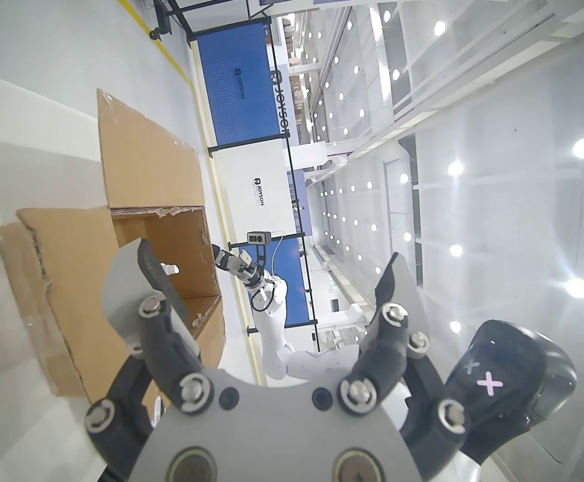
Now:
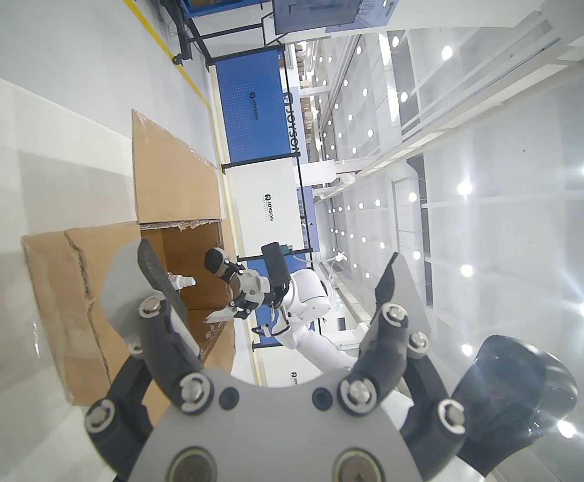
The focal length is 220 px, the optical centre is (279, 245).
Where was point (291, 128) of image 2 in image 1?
[280, 108]
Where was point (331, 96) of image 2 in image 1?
[322, 74]
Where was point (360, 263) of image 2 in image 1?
[352, 245]
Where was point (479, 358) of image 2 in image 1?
[475, 343]
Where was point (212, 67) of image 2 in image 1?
[194, 43]
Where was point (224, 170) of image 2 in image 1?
[211, 154]
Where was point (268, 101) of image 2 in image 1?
[254, 78]
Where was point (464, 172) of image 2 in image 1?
[455, 152]
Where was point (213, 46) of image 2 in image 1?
[194, 19]
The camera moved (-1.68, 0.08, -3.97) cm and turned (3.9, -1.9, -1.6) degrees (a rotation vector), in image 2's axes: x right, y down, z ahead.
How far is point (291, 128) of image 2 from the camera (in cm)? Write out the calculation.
In image 1: (280, 108)
Lens distortion: small
Corrected for the turn = (280, 108) rotated by (-3.9, 1.9, 1.6) degrees = (291, 128)
Disparity in x = 291 - 291 = 0 px, too small to triangulate
Estimated depth: about 301.2 cm
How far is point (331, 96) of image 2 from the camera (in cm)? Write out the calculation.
In image 1: (322, 74)
Lens distortion: too large to triangulate
Estimated depth: about 654.8 cm
